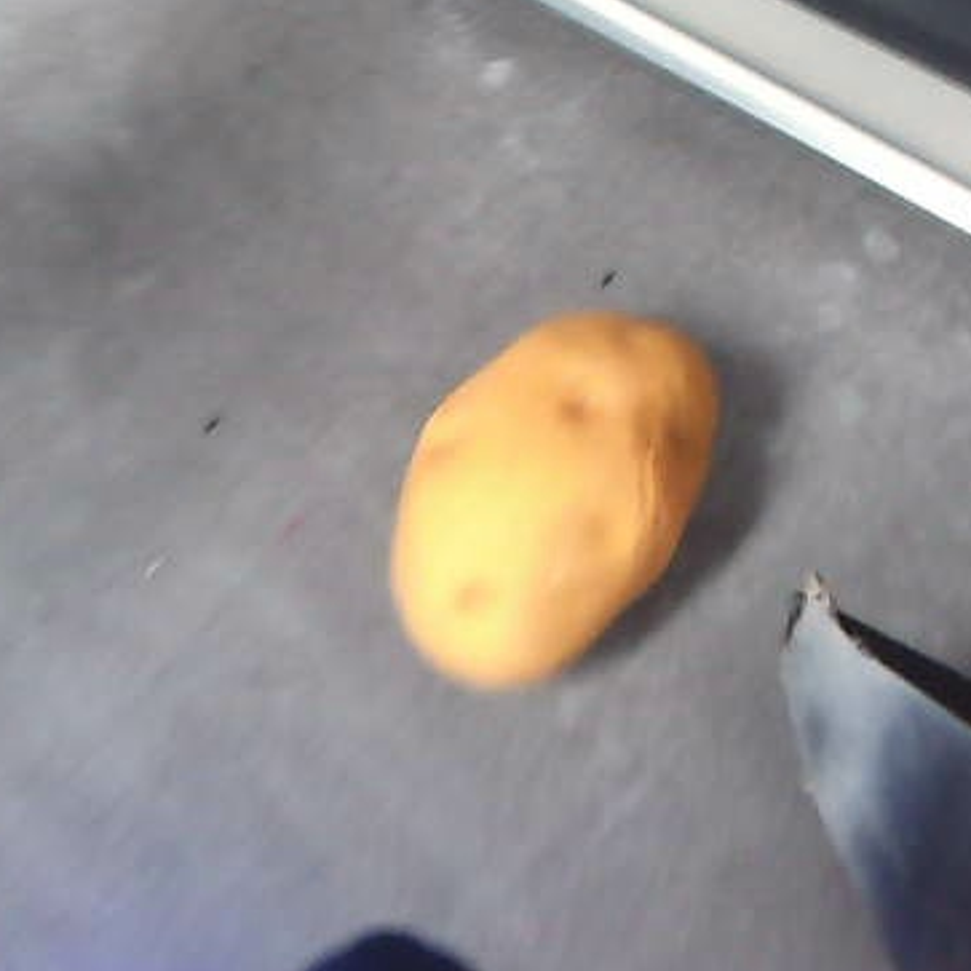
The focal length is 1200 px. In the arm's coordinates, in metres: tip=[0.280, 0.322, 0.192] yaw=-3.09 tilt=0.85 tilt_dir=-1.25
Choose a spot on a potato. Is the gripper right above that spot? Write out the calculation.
Potato: at (557, 469)
Where the gripper would land: (571, 806)
Offset right in the image: about 0.008 m
Offset up in the image: about 0.064 m
Image right, in the arm's axes = (cos(yaw), sin(yaw)) = (cos(-3.09), sin(-3.09)) = (-0.999, -0.052)
Image up, in the arm's axes = (-sin(yaw), cos(yaw)) = (0.052, -0.999)
Move = offset right * image right + offset up * image up = 0.008 * (-0.999, -0.052) + 0.064 * (0.052, -0.999) = (-0.005, -0.064) m
Goal = tip + move = (0.280, 0.322) + (-0.005, -0.064) = (0.275, 0.258) m
Length of the move = sqrt((-0.005)^2 + (-0.064)^2) = 0.064 m
Lined up (within 0.02 m)? 0.064 >= 0.02, so no
